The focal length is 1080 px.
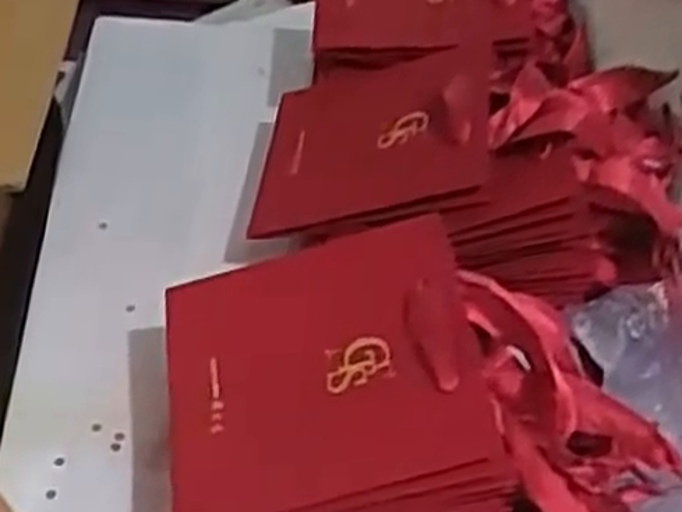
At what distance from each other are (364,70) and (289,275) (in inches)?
8.37

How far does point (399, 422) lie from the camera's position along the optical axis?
454mm

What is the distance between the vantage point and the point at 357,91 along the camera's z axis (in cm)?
68.4

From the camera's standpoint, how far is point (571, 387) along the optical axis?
0.482 metres

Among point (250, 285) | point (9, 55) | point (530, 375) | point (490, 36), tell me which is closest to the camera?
point (530, 375)

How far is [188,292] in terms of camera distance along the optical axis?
536 mm

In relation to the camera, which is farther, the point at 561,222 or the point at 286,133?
the point at 286,133

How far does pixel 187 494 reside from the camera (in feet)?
1.499

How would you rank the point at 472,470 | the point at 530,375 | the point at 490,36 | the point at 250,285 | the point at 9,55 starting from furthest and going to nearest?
the point at 9,55, the point at 490,36, the point at 250,285, the point at 530,375, the point at 472,470

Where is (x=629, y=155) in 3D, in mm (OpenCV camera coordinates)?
(158, -55, 605)

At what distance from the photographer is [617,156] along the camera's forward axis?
1.962ft

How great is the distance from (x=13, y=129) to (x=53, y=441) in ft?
1.794

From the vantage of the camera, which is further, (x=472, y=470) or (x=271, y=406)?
(x=271, y=406)

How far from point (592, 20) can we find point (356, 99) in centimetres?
16.0

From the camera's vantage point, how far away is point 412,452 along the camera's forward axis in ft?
1.443

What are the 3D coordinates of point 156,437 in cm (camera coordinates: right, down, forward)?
(-9.2, 9.0, 53.5)

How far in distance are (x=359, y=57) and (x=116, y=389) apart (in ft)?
0.885

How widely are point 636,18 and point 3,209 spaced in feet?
1.723

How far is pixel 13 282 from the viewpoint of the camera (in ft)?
3.029

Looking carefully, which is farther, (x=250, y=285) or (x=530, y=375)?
(x=250, y=285)

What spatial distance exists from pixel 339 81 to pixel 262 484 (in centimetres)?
32.7

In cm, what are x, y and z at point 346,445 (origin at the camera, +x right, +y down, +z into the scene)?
(0.2, 8.0, 45.5)

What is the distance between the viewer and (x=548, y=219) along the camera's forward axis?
1.893 feet
